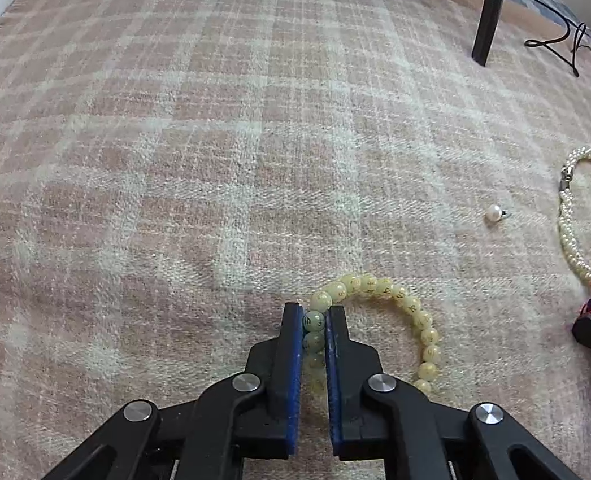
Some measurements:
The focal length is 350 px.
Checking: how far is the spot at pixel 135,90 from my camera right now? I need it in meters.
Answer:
0.170 m
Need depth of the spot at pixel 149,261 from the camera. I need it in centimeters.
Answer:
13.1 cm
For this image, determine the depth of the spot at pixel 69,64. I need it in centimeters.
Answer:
17.6 cm
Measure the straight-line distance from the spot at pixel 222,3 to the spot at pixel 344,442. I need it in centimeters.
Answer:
28.6 cm
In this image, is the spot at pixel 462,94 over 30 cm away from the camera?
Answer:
no
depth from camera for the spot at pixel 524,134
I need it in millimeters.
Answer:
200 mm
